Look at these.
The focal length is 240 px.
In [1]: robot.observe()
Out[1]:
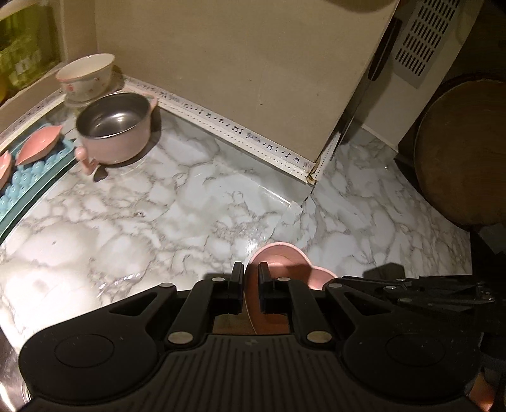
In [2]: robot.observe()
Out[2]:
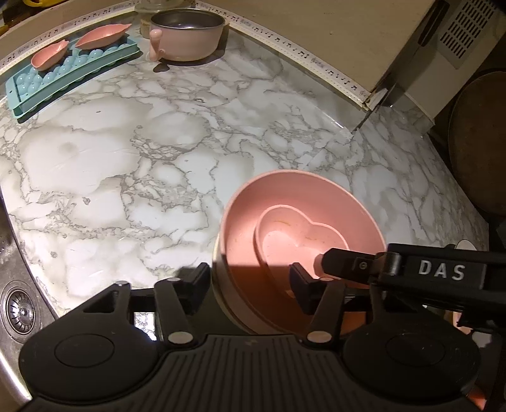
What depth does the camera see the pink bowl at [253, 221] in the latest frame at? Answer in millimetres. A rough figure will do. 160 millimetres
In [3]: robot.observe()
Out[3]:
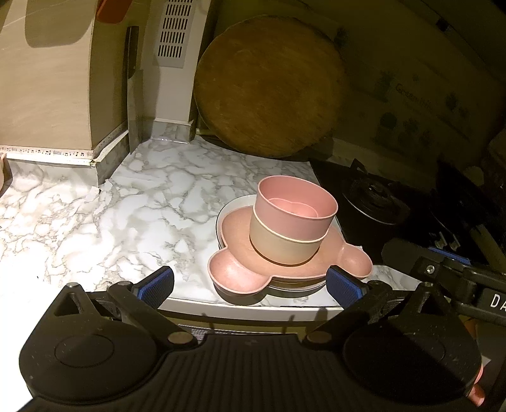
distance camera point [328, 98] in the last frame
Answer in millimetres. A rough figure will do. 529 millimetres
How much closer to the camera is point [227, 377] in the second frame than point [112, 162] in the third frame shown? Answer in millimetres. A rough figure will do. 390 millimetres
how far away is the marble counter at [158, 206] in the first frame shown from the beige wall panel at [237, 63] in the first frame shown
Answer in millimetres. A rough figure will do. 219 millimetres
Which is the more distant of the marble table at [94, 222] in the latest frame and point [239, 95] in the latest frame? point [239, 95] in the latest frame
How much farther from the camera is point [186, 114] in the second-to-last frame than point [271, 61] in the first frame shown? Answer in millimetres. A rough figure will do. 39 millimetres
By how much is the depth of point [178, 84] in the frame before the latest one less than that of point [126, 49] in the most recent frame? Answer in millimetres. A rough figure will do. 53 millimetres
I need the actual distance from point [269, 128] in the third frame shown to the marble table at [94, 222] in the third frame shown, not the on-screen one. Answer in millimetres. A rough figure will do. 462 millimetres
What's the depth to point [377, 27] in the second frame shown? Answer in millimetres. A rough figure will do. 215 millimetres
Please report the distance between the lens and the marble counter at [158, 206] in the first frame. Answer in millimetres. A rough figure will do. 316 millimetres
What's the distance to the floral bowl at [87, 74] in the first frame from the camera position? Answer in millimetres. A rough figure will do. 261 millimetres
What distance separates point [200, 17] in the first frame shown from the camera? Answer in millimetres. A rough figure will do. 225 millimetres
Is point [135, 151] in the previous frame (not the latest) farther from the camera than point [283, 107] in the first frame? no
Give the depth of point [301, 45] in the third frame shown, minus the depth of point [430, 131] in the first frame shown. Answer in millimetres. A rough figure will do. 80 millimetres
